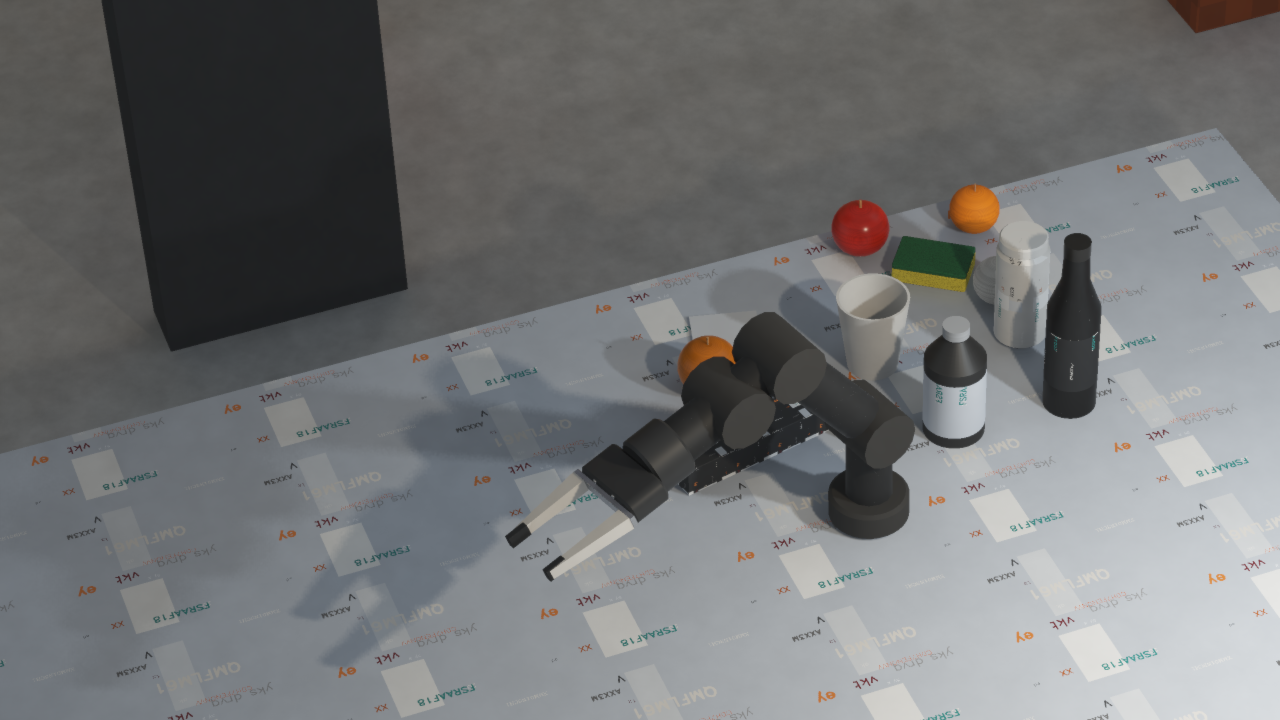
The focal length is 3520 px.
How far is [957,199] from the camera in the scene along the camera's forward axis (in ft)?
13.679

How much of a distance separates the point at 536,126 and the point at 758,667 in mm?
2122

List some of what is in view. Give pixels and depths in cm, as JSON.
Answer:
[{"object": "bottle", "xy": [1072, 335], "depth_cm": 386.0}]

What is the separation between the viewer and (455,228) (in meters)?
5.462

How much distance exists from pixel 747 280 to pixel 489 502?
471 millimetres

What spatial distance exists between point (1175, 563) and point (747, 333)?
1.801ft

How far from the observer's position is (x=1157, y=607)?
3.712 metres

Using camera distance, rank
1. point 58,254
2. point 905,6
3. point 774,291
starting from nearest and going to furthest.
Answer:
point 774,291, point 58,254, point 905,6

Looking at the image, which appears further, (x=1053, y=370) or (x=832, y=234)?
(x=832, y=234)

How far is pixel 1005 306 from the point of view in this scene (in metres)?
3.995

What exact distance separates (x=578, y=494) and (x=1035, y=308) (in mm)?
679

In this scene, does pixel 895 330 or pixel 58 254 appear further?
pixel 58 254

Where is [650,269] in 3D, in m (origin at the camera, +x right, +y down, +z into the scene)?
(0.016, -0.138, 5.368)

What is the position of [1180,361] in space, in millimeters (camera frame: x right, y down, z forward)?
(615, 2, 4007)

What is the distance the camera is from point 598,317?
13.467 ft

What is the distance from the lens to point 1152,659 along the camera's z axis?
3.655 metres

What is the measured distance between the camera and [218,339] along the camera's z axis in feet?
17.333

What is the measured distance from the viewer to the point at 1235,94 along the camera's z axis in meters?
5.644
